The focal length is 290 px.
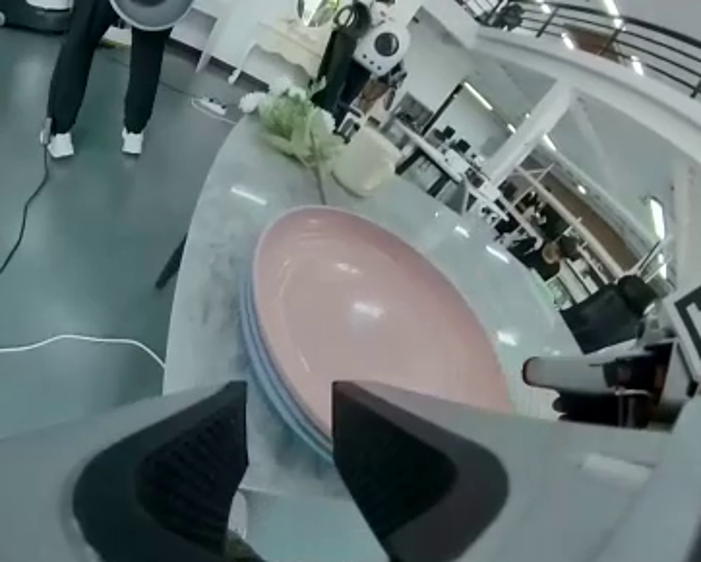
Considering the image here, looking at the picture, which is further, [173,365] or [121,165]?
[121,165]

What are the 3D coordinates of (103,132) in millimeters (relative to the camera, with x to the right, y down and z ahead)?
(-1326, -790, 1109)

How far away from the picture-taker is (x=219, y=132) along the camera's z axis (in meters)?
1.828

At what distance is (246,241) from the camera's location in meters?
0.259

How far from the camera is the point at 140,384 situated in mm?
741

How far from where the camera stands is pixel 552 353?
682 millimetres

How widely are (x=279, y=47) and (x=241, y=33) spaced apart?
536 millimetres

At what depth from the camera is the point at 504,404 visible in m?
0.198

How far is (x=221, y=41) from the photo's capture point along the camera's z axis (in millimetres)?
2433

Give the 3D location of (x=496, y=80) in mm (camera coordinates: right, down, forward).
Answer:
(3403, -4204, 5392)

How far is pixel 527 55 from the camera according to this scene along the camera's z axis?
337.1cm

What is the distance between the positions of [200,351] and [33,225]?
1.180 meters

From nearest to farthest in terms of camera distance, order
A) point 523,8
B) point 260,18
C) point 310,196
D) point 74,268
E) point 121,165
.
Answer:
point 310,196, point 74,268, point 121,165, point 260,18, point 523,8

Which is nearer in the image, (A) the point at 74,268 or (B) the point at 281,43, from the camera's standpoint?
(A) the point at 74,268

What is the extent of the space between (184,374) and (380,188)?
52.6 centimetres

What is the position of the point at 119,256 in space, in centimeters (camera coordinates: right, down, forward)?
(-86.4, -6.9, 88.9)

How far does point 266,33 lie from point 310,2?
0.696 m

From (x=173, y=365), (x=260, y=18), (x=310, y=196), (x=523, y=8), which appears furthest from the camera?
(x=523, y=8)

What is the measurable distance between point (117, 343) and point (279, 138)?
0.834 m

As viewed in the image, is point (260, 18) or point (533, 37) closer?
point (260, 18)

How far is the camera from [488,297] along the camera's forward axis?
600mm

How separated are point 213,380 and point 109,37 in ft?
11.067

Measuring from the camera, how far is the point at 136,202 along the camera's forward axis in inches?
41.68
